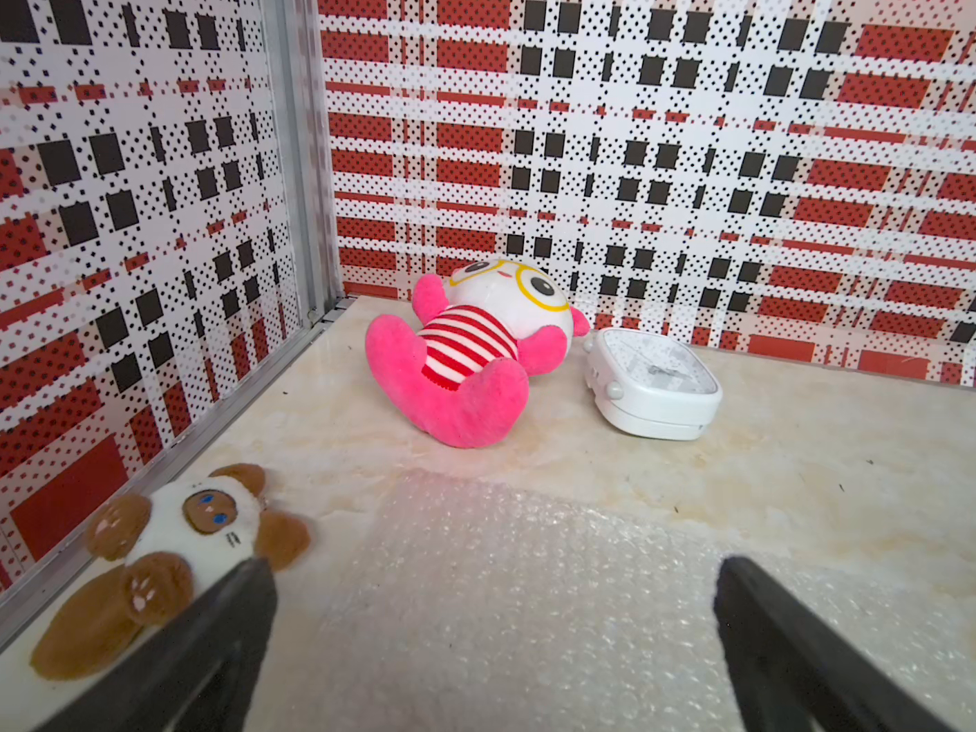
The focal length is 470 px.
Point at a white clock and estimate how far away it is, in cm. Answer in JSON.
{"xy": [654, 377], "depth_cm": 34.8}
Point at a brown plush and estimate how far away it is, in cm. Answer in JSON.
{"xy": [166, 557], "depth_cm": 21.5}
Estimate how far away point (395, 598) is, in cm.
23.8
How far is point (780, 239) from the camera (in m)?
0.475
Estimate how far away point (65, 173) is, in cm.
27.6
